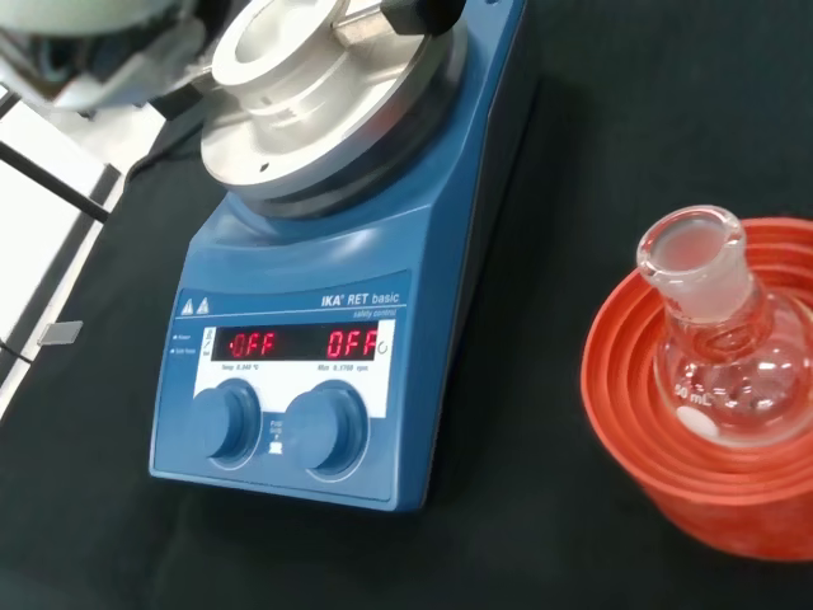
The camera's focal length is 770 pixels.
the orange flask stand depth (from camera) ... 205 mm
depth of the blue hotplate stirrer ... 338 mm
